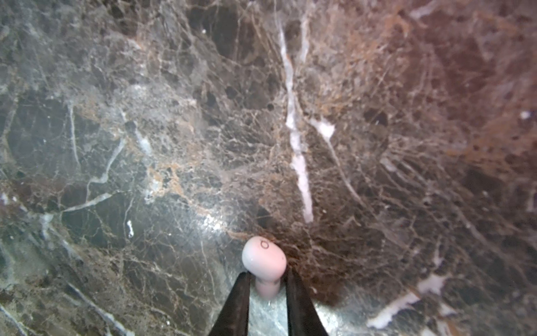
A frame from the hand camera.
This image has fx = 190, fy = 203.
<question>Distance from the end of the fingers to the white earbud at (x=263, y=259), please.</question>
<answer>1.3cm</answer>
